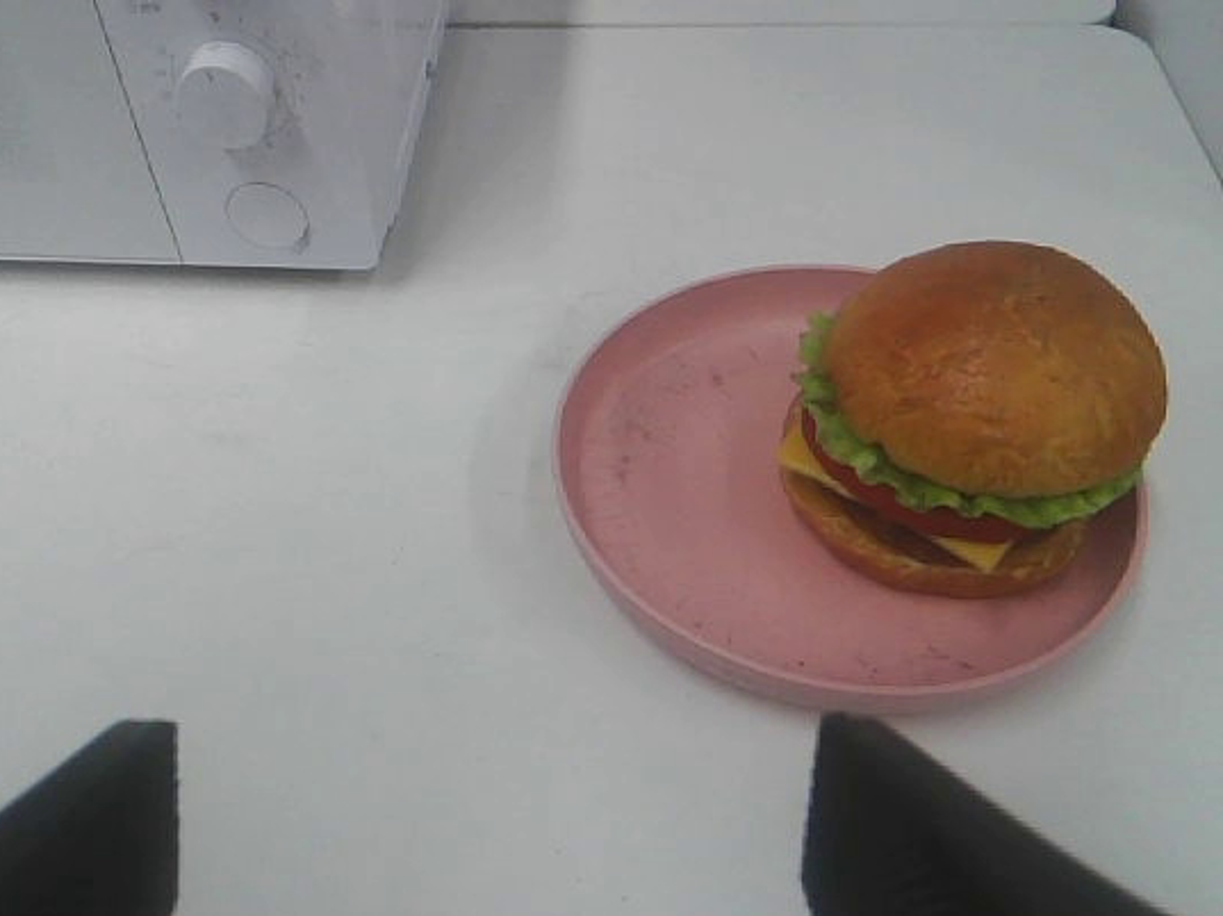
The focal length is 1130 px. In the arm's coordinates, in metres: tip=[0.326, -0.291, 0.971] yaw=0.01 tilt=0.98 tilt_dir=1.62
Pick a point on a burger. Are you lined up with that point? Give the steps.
Burger: pixel (982, 399)
Where the gripper would land if lowered vertically: below the image
Offset right in the image: about 0.145 m
Offset up in the image: about 0.183 m
Image right, in the arm's axes = (cos(yaw), sin(yaw)) = (cos(0.01), sin(0.01)) = (1.000, 0.010)
Image up, in the arm's axes = (-sin(yaw), cos(yaw)) = (-0.010, 1.000)
Move = offset right * image right + offset up * image up = 0.145 * (1.000, 0.010) + 0.183 * (-0.010, 1.000) = (0.143, 0.184) m
Goal = tip + move = (0.326, -0.291) + (0.143, 0.184) = (0.469, -0.107) m
Length of the move = sqrt(0.143^2 + 0.184^2) = 0.233 m
Lined up (within 0.02 m)? 0.233 >= 0.02, so no
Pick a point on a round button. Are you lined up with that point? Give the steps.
Round button: pixel (269, 217)
Where the gripper would land if lowered vertically: below the image
Offset right in the image: about -0.104 m
Offset up in the image: about 0.353 m
Image right, in the arm's axes = (cos(yaw), sin(yaw)) = (cos(0.01), sin(0.01)) = (1.000, 0.010)
Image up, in the arm's axes = (-sin(yaw), cos(yaw)) = (-0.010, 1.000)
Move = offset right * image right + offset up * image up = -0.104 * (1.000, 0.010) + 0.353 * (-0.010, 1.000) = (-0.108, 0.352) m
Goal = tip + move = (0.326, -0.291) + (-0.108, 0.352) = (0.218, 0.061) m
Length of the move = sqrt((-0.108)^2 + 0.352^2) = 0.368 m
Lined up (within 0.02 m)? 0.368 >= 0.02, so no
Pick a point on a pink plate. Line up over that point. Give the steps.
Pink plate: pixel (688, 534)
Where the gripper would land if lowered vertically: below the image
Offset right in the image: about 0.067 m
Offset up in the image: about 0.195 m
Image right, in the arm's axes = (cos(yaw), sin(yaw)) = (cos(0.01), sin(0.01)) = (1.000, 0.010)
Image up, in the arm's axes = (-sin(yaw), cos(yaw)) = (-0.010, 1.000)
Move = offset right * image right + offset up * image up = 0.067 * (1.000, 0.010) + 0.195 * (-0.010, 1.000) = (0.065, 0.196) m
Goal = tip + move = (0.326, -0.291) + (0.065, 0.196) = (0.391, -0.095) m
Length of the move = sqrt(0.065^2 + 0.196^2) = 0.206 m
Lined up to begin with (within 0.02 m)? 0.206 >= 0.02, so no
